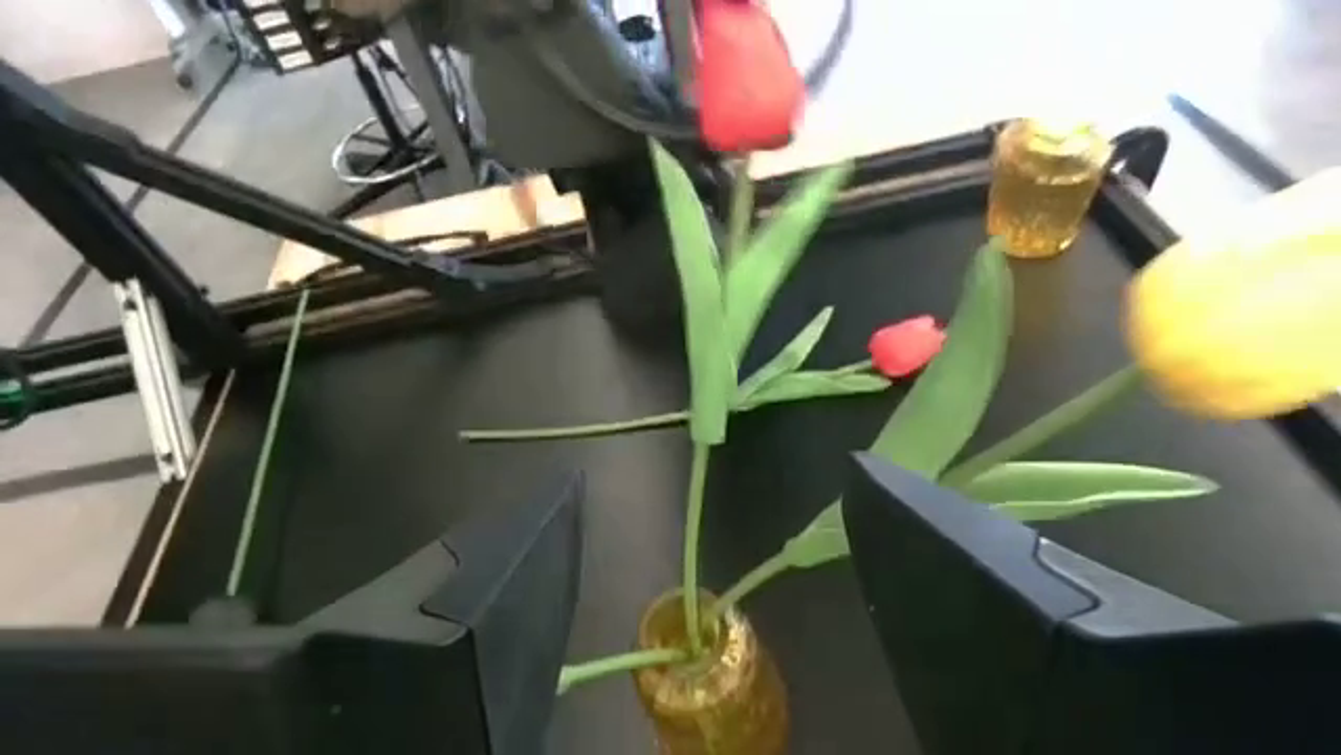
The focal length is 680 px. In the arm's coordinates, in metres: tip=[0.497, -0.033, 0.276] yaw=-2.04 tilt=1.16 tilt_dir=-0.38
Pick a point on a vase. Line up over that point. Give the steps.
Vase: pixel (702, 682)
Spot straight below the gripper: below the picture
Gap right in the picture ~ -0.029 m
Gap up in the picture ~ 0.035 m
Picture right, in the arm's axes = (cos(yaw), sin(yaw)) = (cos(-2.04), sin(-2.04)) = (-0.452, -0.892)
Picture up, in the arm's axes = (-sin(yaw), cos(yaw)) = (0.892, -0.452)
Move = gap right * picture right + gap up * picture up = -0.029 * (-0.452, -0.892) + 0.035 * (0.892, -0.452) = (0.044, 0.010) m
Target = tip + move = (0.497, -0.033) + (0.044, 0.010) = (0.541, -0.023) m
Distance to move = sqrt(0.044**2 + 0.010**2) = 0.045 m
Already lined up (within 0.02 m)? 0.045 >= 0.02, so no
